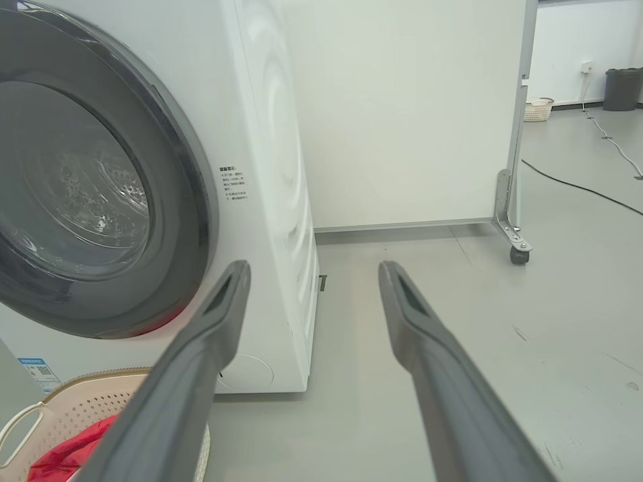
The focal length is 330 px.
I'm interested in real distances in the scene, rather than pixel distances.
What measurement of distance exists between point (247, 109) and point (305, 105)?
0.572 m

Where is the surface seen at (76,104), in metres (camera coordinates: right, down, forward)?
(-0.295, -0.164, 0.383)

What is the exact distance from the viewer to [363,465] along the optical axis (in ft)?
1.634

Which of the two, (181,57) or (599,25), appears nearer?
(181,57)

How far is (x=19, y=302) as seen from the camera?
479 mm

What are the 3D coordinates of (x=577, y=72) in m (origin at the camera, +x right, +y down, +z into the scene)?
(1.817, -1.199, 2.483)

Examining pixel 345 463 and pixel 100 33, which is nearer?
pixel 100 33

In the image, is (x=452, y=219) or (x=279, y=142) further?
(x=452, y=219)

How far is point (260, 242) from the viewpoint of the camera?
449 millimetres

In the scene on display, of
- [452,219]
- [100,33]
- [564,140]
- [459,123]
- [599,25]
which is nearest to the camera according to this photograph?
[100,33]

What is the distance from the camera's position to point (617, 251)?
956 mm

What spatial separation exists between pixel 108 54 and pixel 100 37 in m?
0.020

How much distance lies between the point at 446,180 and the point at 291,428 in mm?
788

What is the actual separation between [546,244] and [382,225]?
49.5 cm

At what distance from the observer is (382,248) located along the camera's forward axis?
3.702 ft

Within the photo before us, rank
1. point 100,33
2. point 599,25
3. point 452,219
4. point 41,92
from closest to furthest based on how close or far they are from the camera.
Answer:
point 100,33
point 41,92
point 452,219
point 599,25

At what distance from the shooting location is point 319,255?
1132 mm

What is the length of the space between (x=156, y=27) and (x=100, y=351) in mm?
529

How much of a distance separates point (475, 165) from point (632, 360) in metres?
0.581

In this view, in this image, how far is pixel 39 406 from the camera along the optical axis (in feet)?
1.547

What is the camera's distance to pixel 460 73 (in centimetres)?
85.4

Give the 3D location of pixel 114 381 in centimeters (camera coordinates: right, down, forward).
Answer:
(-36.4, 24.5, 53.3)

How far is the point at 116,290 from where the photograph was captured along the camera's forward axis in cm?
46.9
